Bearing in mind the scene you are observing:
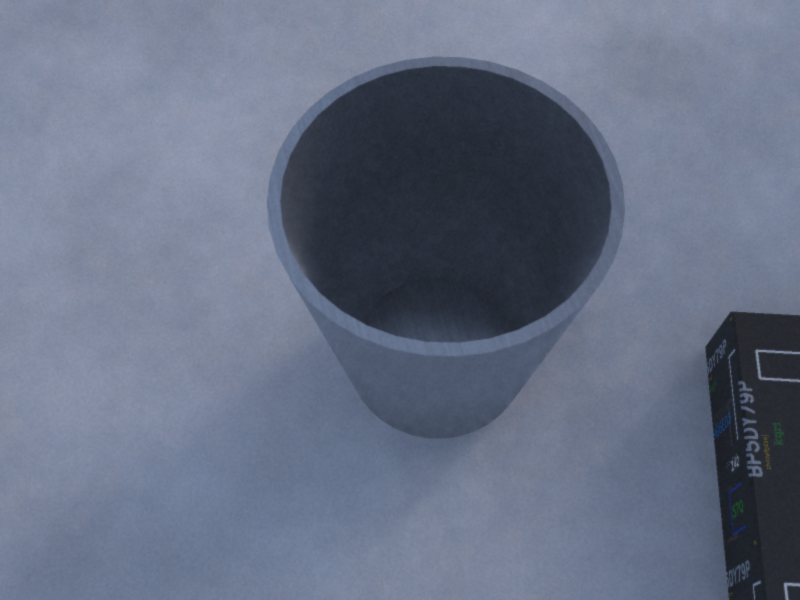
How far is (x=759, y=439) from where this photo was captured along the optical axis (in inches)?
9.21

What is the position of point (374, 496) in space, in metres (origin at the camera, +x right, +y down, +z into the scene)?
(-0.007, 0.057, 0.255)

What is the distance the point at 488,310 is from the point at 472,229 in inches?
1.21

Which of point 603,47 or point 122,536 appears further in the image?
point 603,47

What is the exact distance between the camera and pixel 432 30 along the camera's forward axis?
0.338 m

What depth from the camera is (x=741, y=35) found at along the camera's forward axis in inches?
13.14

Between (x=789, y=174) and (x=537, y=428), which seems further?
(x=789, y=174)

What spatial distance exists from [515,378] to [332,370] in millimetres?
78

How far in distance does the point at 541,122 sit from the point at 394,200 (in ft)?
0.171

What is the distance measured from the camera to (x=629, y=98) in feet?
1.053

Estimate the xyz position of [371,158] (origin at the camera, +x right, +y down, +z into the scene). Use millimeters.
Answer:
(-8, -37, 231)

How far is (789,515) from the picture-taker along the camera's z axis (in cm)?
22.5

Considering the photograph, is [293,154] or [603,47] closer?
[293,154]

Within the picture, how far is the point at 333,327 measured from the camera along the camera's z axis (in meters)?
0.187

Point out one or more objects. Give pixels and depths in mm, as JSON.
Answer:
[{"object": "cup", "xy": [444, 232], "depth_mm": 264}]

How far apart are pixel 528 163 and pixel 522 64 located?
11.5cm

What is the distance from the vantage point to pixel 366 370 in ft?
0.683

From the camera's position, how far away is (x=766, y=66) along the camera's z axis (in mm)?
327
